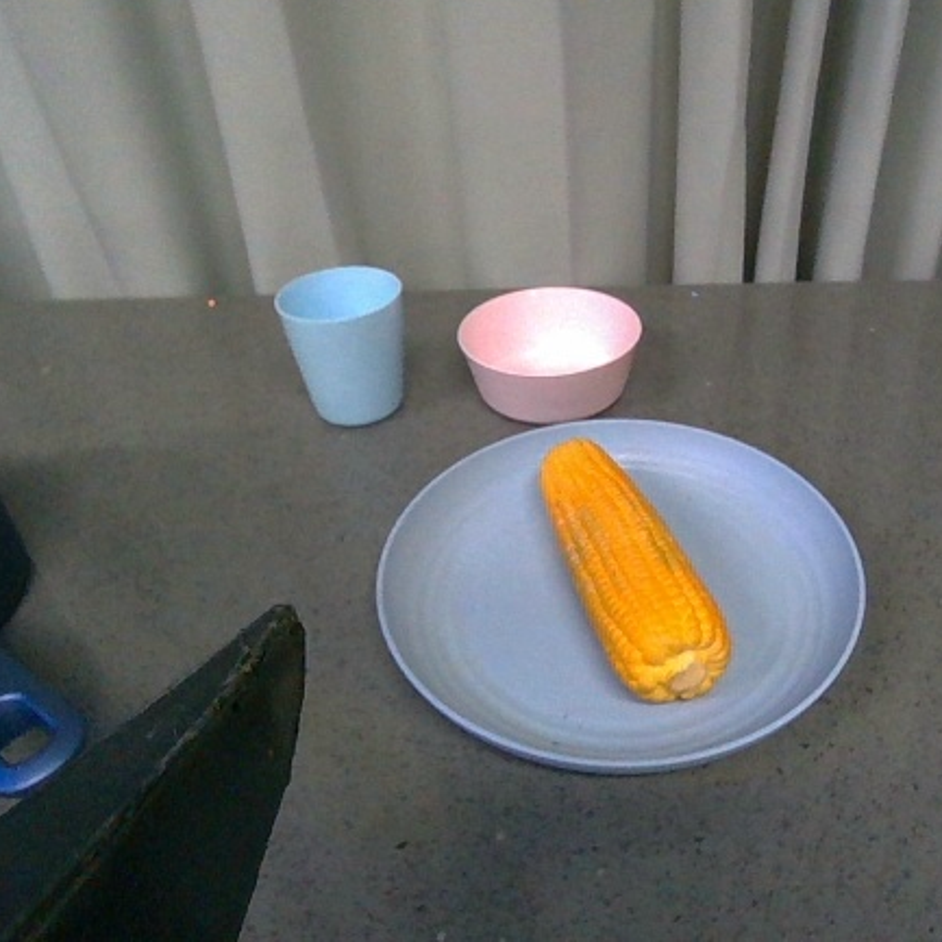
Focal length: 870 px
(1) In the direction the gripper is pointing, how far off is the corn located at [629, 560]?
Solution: Around 8.7 in to go.
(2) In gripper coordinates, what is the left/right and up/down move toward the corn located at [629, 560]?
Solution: It's 0.4 in right and 6.6 in down in the gripper's frame.
